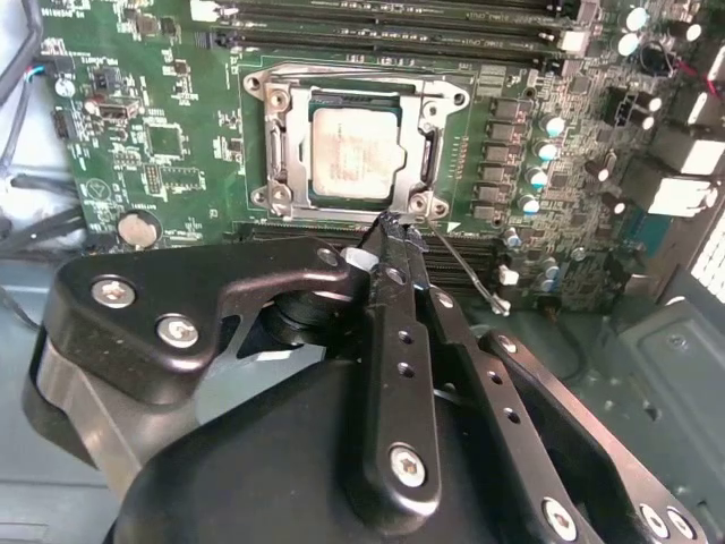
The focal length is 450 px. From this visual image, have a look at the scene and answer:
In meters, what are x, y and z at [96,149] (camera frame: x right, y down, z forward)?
(-0.131, -0.060, 0.221)

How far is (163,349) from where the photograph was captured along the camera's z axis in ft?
0.214

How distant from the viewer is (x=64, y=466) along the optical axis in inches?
6.79

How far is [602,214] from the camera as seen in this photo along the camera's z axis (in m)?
0.236

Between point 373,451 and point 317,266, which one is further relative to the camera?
point 317,266

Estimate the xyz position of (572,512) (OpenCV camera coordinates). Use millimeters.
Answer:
(32, 36, 66)

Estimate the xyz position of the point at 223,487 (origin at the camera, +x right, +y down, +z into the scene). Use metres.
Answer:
(-0.017, 0.027, 0.055)

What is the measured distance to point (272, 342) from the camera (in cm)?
10.6

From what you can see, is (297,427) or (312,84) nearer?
(297,427)

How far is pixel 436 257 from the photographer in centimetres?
25.1

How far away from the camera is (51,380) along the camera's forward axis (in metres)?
0.071

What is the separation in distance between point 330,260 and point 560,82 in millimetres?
156

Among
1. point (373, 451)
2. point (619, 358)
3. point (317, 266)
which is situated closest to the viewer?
point (373, 451)

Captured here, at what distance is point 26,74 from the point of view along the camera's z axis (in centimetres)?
17.9

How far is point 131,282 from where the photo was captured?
73 mm

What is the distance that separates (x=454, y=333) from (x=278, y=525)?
2.52 inches

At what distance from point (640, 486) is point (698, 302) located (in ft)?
0.532

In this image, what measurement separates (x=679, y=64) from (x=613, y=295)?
0.129m

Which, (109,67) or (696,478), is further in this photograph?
(109,67)

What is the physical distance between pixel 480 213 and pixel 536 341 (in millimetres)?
81

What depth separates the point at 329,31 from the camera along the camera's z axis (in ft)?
0.621

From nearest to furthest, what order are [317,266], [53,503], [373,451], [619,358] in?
1. [373,451]
2. [317,266]
3. [53,503]
4. [619,358]

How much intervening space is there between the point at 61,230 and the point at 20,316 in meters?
0.053
